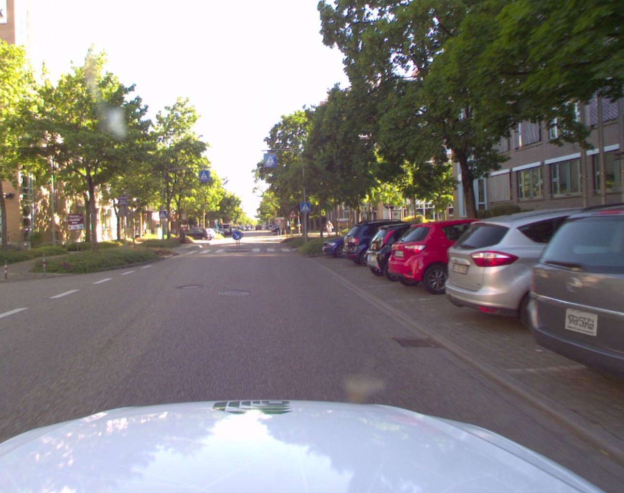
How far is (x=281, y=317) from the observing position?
25.6 ft

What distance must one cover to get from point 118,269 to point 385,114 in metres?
12.8

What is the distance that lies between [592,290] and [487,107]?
7769mm

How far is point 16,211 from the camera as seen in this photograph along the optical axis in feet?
101

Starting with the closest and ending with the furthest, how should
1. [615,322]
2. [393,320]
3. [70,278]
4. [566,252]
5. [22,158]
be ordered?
1. [615,322]
2. [566,252]
3. [393,320]
4. [70,278]
5. [22,158]

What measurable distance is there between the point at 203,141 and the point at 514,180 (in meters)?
25.0

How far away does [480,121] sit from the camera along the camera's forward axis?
1074 cm

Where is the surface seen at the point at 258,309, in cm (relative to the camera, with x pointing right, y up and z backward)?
(-105, -113, -858)

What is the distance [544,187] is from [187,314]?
30.3 m

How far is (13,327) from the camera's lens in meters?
7.35

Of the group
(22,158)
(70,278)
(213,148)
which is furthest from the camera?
(213,148)

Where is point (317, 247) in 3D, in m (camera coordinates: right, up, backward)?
(0.10, -0.02, -24.17)

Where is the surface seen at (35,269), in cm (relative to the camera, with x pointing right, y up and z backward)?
(-1166, -99, -1824)

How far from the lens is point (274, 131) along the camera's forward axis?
44.9m

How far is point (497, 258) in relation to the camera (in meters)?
6.77

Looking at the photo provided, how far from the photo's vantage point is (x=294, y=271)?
1583 centimetres

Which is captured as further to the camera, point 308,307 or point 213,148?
point 213,148

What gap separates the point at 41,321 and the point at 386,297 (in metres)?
6.64

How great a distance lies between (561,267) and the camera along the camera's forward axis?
4477 millimetres

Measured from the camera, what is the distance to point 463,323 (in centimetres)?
736

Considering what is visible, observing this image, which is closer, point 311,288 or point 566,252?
point 566,252

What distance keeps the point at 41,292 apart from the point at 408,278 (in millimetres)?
9498

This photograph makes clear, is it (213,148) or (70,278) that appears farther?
(213,148)
